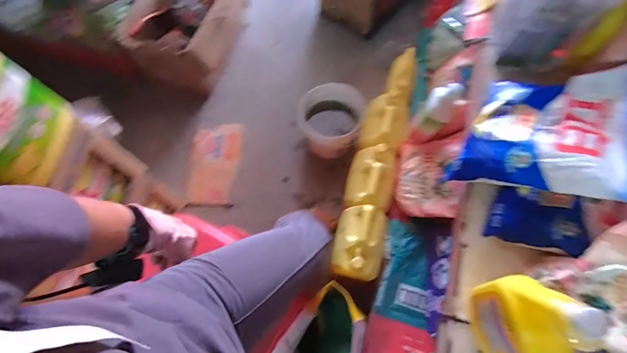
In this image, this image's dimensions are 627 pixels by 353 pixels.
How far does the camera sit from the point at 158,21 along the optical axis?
1316mm

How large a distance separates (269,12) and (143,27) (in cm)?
54.0

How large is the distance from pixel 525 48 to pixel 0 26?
179.5 cm

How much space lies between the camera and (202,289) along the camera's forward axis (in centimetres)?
44.1

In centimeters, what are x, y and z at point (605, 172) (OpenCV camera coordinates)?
(40.2, -0.5, 46.8)

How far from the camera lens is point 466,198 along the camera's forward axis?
2.026 ft

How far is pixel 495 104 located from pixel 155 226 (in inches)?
23.89

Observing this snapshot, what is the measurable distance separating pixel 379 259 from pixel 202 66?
933 mm

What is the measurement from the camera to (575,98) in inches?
22.15

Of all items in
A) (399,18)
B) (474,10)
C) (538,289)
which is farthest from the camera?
(399,18)

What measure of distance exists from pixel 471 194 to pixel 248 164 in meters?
0.852

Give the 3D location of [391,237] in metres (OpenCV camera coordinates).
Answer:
(0.225, 0.177, 0.983)

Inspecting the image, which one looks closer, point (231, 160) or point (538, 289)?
point (538, 289)

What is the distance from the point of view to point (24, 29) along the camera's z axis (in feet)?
4.326

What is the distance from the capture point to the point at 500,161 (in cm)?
54.7

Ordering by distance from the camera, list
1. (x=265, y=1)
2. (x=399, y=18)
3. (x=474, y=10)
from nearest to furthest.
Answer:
(x=474, y=10) < (x=399, y=18) < (x=265, y=1)

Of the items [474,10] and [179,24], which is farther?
[179,24]

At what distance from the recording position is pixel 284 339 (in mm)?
802

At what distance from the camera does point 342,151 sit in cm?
119.7

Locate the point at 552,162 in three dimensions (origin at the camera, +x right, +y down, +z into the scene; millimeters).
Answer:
(360, -21, 511)

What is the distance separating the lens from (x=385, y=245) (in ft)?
3.150

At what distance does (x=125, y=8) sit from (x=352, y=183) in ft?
3.537
